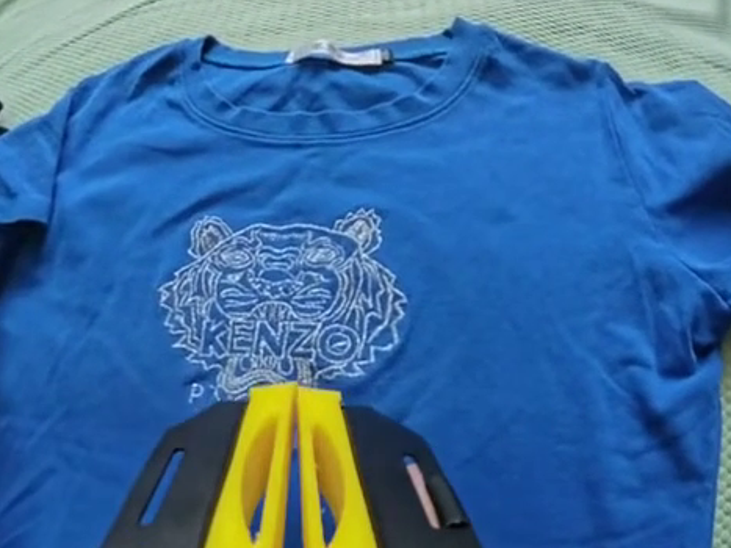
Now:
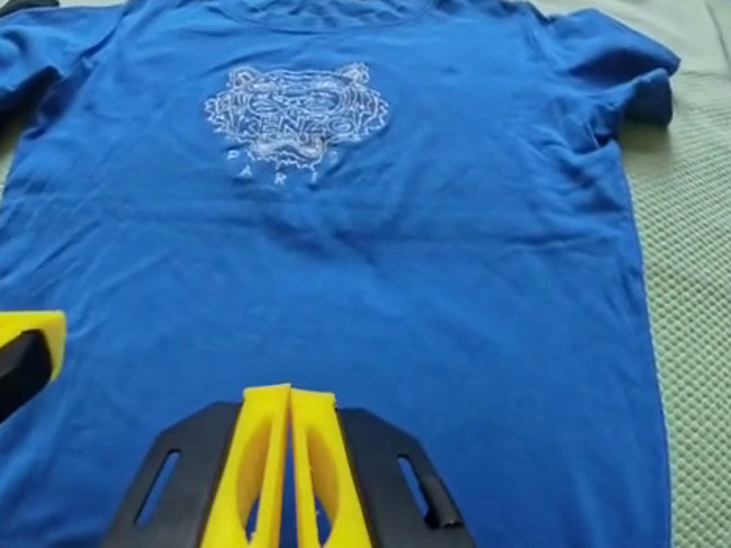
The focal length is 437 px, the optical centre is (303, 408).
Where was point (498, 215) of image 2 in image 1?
[540, 504]
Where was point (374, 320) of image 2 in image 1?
out of view
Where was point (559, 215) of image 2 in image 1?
[622, 498]
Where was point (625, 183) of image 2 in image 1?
[718, 428]
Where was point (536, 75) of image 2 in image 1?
[621, 217]
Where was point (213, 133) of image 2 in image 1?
[171, 351]
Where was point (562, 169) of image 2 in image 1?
[640, 415]
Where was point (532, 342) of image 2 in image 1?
out of view
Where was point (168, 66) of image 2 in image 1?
[116, 213]
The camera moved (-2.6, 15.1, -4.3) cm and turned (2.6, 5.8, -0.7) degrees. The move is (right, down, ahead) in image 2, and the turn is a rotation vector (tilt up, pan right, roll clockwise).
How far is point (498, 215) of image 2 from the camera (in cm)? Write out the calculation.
Same point in image 1: (540, 504)
Lens distortion: too large to triangulate
Estimated depth ≈ 20.9 cm
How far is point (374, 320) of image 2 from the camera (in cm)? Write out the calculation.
Same point in image 1: out of view, so can't triangulate
Estimated depth ≈ 20.5 cm
